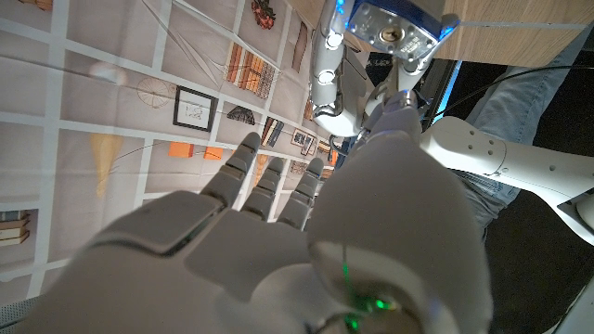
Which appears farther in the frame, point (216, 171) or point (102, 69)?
point (216, 171)

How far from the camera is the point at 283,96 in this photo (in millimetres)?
812

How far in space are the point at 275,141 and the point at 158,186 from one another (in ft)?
1.43

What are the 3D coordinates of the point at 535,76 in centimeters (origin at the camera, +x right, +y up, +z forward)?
(132.4, 50.9, 116.9)

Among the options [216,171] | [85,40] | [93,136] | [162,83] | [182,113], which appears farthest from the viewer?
[216,171]

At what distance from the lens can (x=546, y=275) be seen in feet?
4.33

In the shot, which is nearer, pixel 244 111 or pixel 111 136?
pixel 111 136

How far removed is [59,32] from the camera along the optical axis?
36.7 cm

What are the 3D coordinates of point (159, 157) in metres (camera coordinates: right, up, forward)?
(-0.382, 0.042, 0.558)

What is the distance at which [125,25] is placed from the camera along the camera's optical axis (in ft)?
1.39

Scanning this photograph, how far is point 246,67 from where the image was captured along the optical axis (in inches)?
25.72

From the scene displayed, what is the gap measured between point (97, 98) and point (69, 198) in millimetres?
214

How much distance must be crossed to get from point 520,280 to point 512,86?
45.84 inches

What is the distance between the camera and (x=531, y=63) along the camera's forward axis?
23.94 inches

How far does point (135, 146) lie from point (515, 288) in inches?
85.27

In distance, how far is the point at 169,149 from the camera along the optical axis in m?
0.57

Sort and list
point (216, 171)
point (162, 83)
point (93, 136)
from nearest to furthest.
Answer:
point (93, 136)
point (162, 83)
point (216, 171)

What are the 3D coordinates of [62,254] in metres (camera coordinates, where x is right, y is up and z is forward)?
(-0.555, -0.174, 0.483)

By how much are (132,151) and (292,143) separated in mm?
589

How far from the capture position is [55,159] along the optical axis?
1.375ft

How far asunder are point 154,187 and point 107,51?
310mm

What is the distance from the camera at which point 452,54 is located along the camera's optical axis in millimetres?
690

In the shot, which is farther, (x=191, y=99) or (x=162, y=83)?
(x=191, y=99)
